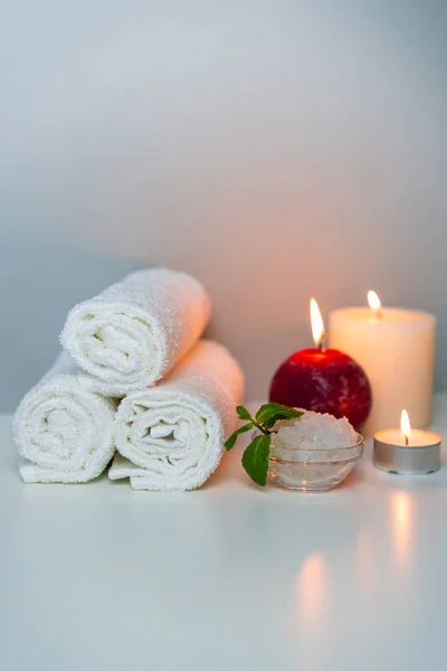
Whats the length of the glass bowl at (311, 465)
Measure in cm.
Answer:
5.2cm
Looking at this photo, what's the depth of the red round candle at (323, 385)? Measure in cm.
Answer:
84.9cm
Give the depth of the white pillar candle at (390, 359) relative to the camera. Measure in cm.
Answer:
90.0cm
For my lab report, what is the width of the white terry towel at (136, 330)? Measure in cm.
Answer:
5.8cm
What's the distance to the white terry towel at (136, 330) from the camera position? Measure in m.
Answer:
0.793m
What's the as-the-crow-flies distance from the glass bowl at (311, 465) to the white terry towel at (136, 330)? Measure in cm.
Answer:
12.2cm
